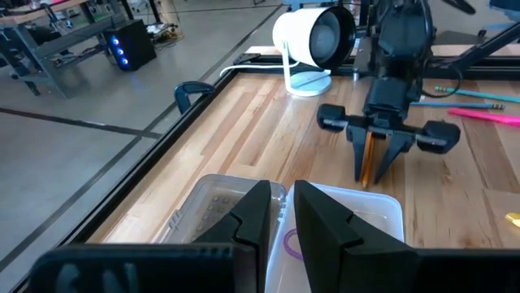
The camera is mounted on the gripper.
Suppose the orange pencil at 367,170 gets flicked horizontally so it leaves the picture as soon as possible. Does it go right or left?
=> Right.
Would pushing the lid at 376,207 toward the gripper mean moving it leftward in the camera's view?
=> Yes.
